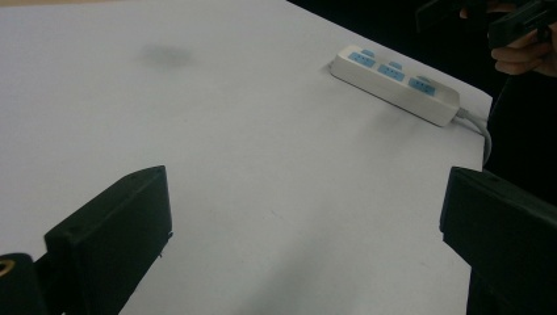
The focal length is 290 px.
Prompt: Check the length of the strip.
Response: 0.162 meters

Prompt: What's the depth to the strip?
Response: 0.355 meters

